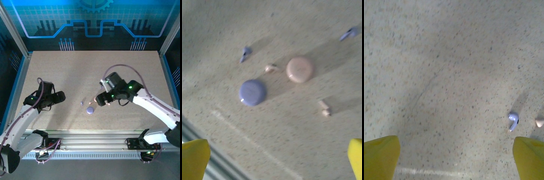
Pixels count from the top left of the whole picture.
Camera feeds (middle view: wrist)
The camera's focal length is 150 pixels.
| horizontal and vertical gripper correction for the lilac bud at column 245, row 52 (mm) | left by 61 and up by 14 |
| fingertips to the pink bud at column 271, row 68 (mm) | 200 |
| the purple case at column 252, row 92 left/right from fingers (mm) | left by 46 |
